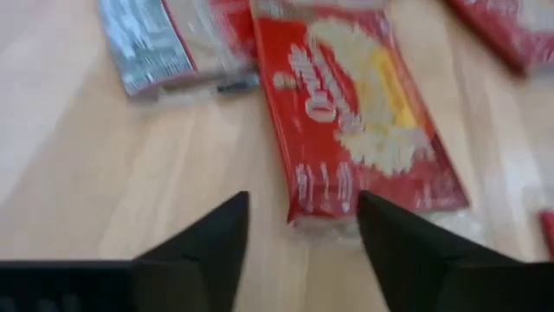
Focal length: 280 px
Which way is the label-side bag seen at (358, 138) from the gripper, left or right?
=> right
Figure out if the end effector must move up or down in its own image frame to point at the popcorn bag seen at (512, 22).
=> up
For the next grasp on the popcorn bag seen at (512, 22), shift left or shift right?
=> right
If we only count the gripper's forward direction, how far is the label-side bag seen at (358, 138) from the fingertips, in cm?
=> 5.2 cm
